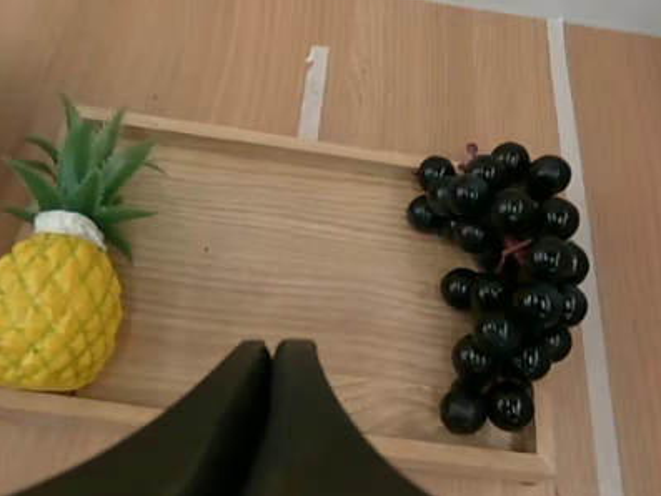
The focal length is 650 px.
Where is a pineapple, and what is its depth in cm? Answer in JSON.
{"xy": [47, 312], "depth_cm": 25.2}
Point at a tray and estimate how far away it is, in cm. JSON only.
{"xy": [280, 237], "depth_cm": 34.4}
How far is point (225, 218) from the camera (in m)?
0.345
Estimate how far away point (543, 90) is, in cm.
42.9
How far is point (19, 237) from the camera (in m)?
0.308
